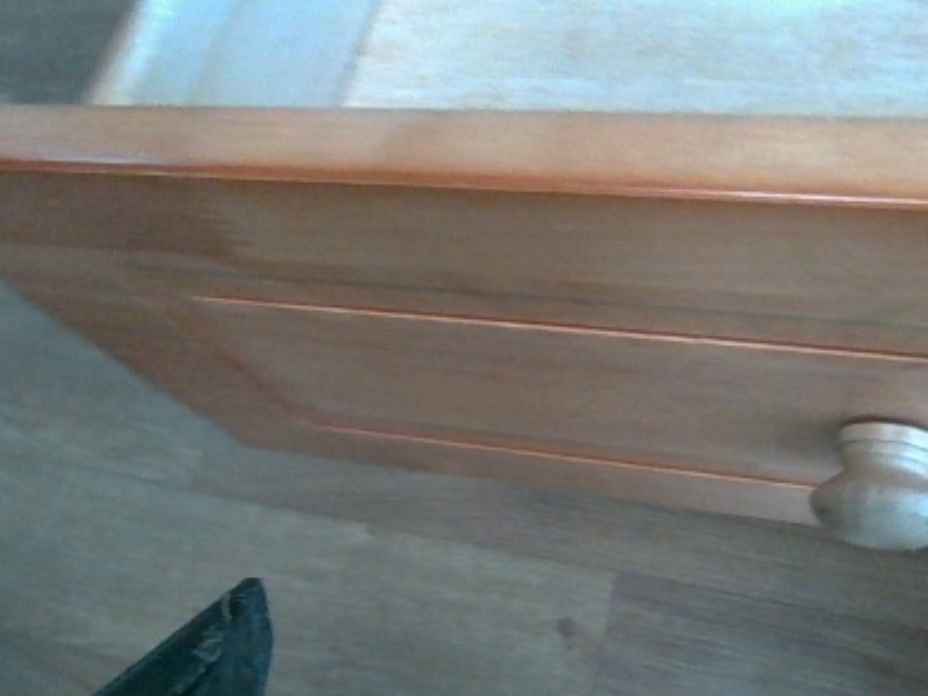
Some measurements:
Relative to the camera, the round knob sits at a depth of 6.4 inches.
